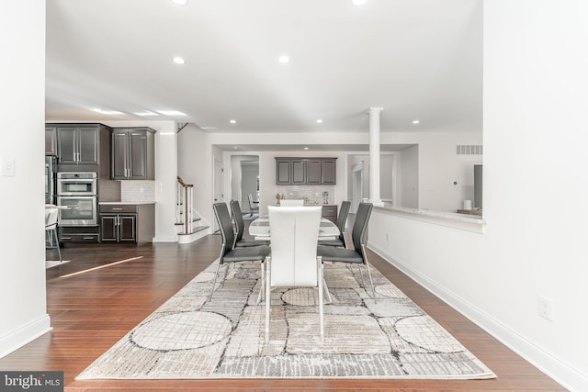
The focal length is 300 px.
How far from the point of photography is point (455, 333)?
2.10 meters

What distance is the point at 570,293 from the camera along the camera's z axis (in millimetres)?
1531

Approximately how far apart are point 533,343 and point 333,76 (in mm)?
3207

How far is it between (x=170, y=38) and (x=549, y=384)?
3738 mm

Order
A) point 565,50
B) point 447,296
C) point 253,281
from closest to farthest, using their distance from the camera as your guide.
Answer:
1. point 565,50
2. point 447,296
3. point 253,281

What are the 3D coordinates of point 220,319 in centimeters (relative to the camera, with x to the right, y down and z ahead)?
(-58, 97, 235)

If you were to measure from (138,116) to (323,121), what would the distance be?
3631 millimetres

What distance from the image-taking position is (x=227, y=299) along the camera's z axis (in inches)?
109

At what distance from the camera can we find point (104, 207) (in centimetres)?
557

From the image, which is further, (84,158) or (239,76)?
(84,158)

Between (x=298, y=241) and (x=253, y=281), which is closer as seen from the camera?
(x=298, y=241)

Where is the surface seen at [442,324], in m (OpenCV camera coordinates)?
(1.12, 0.97, 2.25)

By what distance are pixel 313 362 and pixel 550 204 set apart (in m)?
1.59

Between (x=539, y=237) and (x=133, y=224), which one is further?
(x=133, y=224)

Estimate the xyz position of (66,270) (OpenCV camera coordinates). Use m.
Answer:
(-2.94, 0.96, 3.86)

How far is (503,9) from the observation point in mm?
2020

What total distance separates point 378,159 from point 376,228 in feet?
3.81

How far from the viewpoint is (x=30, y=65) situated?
2021 mm

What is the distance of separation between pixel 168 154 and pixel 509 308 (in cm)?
606

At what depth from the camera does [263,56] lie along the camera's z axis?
3.19 metres

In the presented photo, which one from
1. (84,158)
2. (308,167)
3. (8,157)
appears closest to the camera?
(8,157)

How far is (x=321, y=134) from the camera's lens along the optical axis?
23.6ft

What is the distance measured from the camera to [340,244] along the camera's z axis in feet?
11.6
